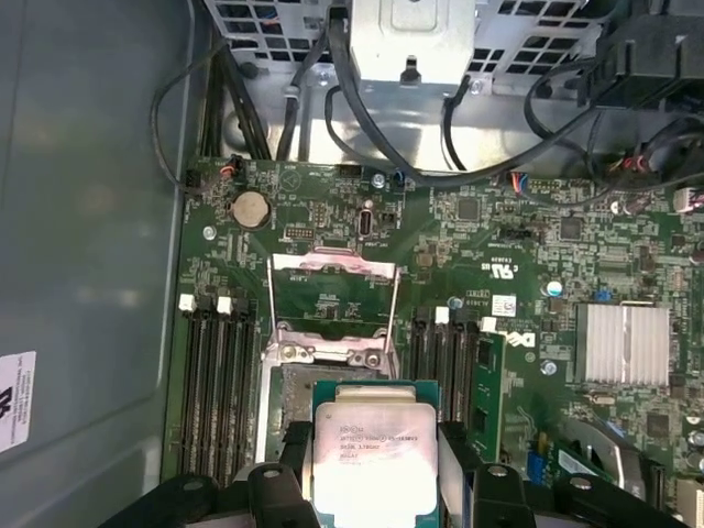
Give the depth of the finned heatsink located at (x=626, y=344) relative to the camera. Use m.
About 0.230 m.
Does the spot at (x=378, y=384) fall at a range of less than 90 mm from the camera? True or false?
False.
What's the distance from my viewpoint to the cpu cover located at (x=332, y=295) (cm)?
About 24.5 cm.
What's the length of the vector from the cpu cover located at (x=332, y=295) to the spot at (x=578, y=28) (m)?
About 0.183 m.
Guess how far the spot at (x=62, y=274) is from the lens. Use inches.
About 6.1 in.
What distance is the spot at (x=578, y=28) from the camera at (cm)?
About 21.1 cm.
